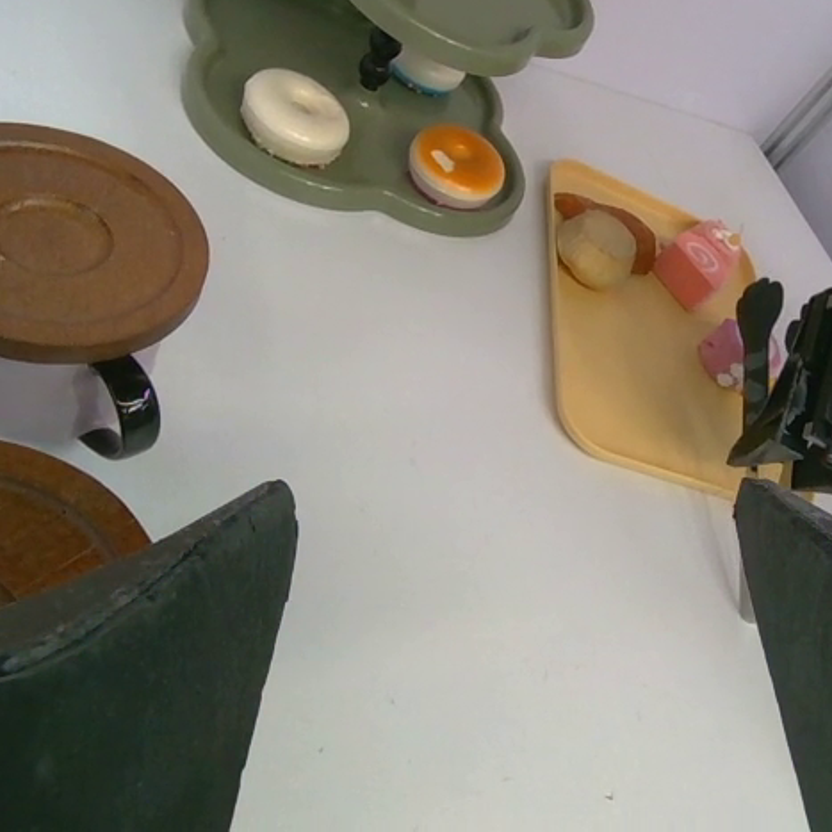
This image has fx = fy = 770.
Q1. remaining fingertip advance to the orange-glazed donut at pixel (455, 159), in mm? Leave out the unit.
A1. 400

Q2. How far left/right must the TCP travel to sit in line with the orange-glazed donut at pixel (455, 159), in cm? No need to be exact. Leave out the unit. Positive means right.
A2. -5

